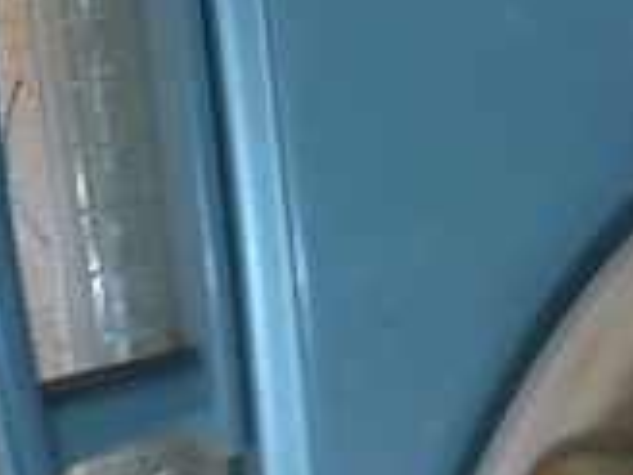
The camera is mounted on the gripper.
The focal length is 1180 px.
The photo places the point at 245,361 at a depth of 9.6 inches.
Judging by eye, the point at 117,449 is 9.3 inches from the camera.
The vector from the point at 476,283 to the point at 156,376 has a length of 2.7 inches.
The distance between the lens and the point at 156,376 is 9.5 inches.
